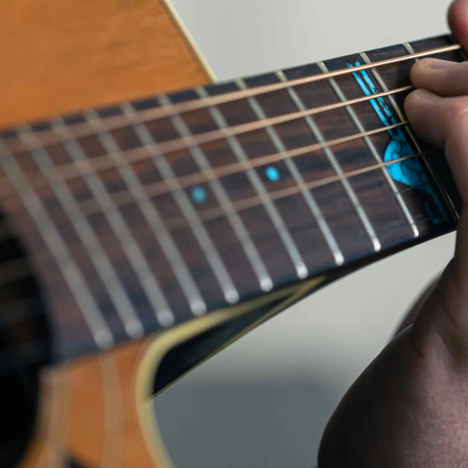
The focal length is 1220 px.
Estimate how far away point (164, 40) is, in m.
0.35
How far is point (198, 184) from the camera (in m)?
0.31
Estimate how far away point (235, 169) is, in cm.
31.7
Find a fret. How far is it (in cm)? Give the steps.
Position in the image: (84, 234)
Edges: (25, 125), (141, 334)
Size in the image = sqrt((141 - 25)^2 + (334 - 125)^2) = 239 px
Real size ≈ 5.6 cm
Depth = focal length * real size / size in the image = 1220 * 5.6 / 239 = 28.6 cm
